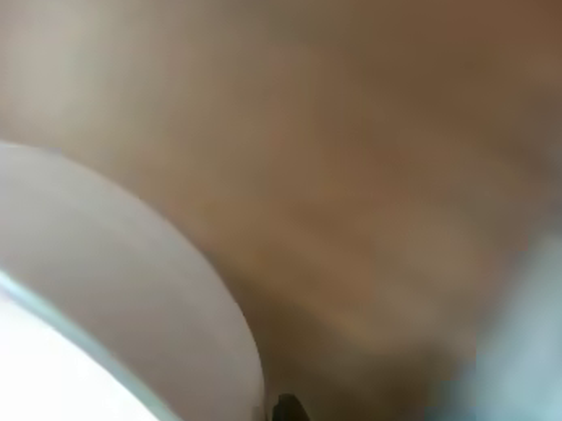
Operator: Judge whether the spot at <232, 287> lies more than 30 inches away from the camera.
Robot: no
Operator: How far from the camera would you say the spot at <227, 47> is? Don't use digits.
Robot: eleven inches
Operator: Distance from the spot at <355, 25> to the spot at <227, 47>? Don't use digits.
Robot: three inches
